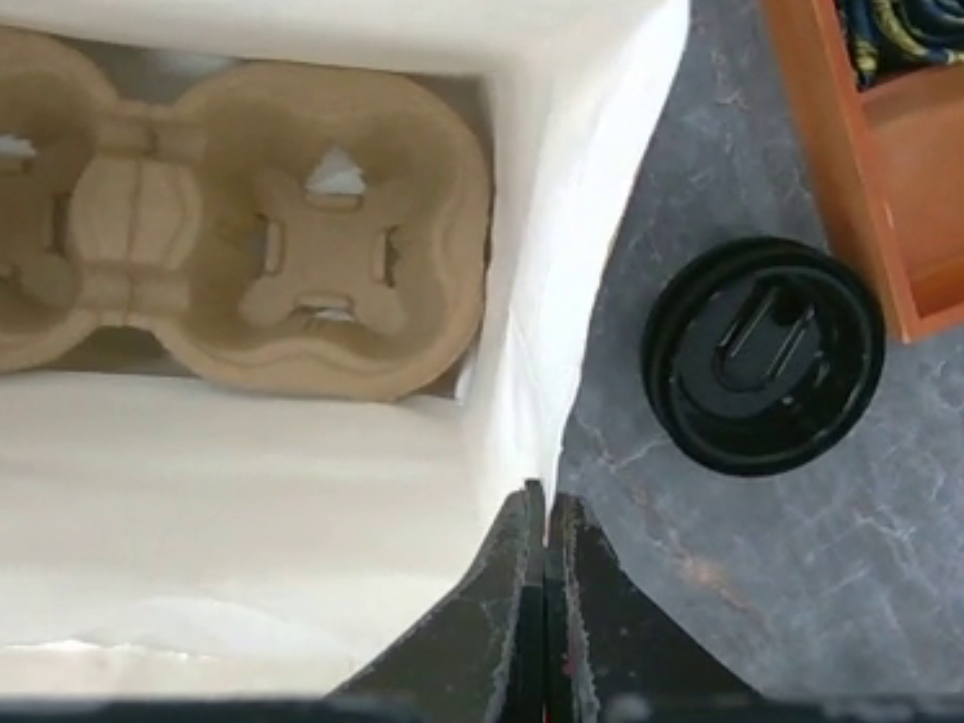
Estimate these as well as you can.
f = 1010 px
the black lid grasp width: 8.7 centimetres
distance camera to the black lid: 38.3 centimetres
